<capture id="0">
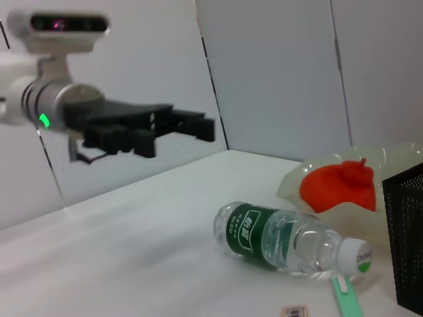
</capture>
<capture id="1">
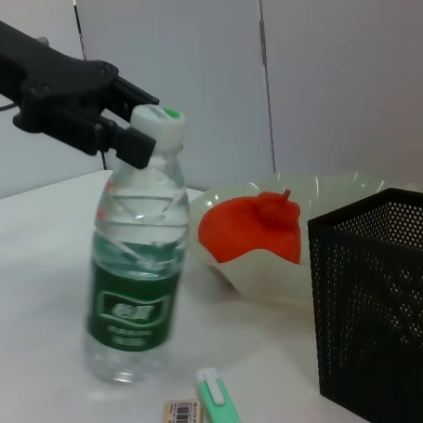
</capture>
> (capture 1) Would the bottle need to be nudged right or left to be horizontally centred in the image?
right
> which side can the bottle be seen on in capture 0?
right
